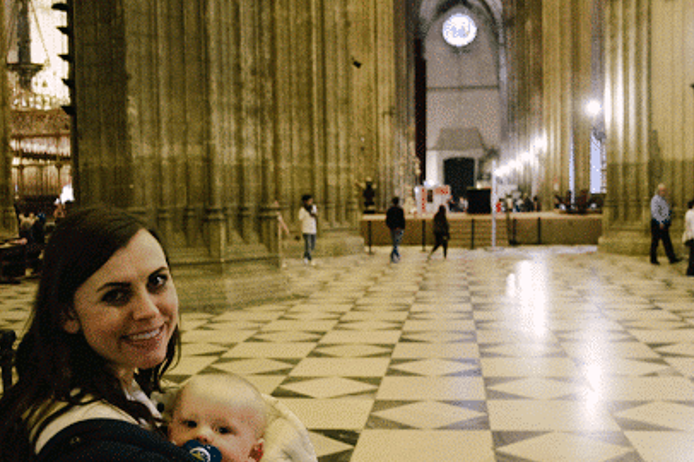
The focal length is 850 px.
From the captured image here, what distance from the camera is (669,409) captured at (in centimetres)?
545

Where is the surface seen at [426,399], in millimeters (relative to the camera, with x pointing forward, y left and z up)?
(5871, -557, -1181)

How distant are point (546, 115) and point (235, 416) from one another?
39431 mm

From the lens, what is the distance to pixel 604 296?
39.3 feet

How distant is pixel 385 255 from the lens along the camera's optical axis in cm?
2218

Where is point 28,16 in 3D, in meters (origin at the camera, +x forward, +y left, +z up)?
(36.74, 13.67, 9.17)

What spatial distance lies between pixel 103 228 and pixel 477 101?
71.8 metres

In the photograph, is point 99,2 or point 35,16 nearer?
point 99,2

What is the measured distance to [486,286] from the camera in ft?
45.4

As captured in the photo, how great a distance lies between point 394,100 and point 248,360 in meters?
30.1

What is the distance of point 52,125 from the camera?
31.6 meters

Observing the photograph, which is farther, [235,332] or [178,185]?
[178,185]

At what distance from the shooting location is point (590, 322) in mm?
9455

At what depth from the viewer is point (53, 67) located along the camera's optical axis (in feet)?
122

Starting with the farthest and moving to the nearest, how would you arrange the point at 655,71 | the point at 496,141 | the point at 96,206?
the point at 496,141
the point at 655,71
the point at 96,206

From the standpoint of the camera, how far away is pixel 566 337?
8438mm

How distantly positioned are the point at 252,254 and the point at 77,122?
294 centimetres

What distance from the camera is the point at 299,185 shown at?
64.4ft

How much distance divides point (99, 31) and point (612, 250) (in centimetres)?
1389

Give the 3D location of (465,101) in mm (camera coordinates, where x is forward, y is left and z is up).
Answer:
(71464, -9920, 10736)

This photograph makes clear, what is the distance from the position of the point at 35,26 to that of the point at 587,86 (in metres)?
24.5

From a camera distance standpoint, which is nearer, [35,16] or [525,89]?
[35,16]

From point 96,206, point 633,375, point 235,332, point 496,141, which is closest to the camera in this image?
point 96,206
